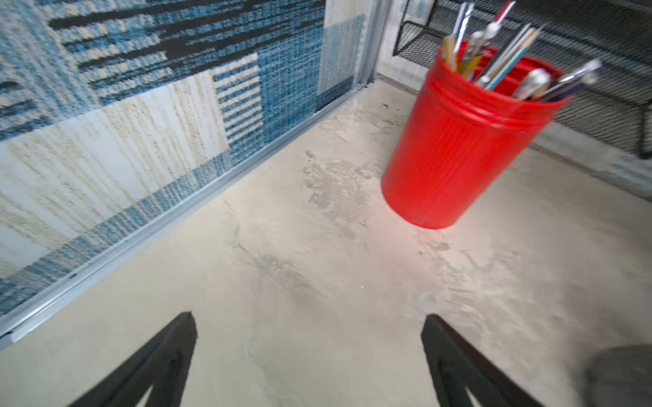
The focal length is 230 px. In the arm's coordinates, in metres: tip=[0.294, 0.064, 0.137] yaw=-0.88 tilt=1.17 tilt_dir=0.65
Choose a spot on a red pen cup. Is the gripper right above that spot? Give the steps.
Red pen cup: pixel (454, 151)
Where the gripper would land: (298, 363)
Gap right in the image ≈ 0.124 m
Gap up in the image ≈ 0.135 m
Image right, in the arm's axes = (cos(yaw), sin(yaw)) = (cos(-0.88), sin(-0.88)) = (0.637, -0.771)
Image up, in the arm's axes = (-sin(yaw), cos(yaw)) = (0.771, 0.637)
Move = gap right × image right + gap up × image up = 0.124 × (0.637, -0.771) + 0.135 × (0.771, 0.637) = (0.183, -0.010) m
New position = tip + move = (0.294, 0.064) + (0.183, -0.010) = (0.477, 0.054) m
Length of the move = √(0.183² + (-0.010)²) = 0.183 m
Lined up (within 0.02 m)? 0.183 ≥ 0.02, so no
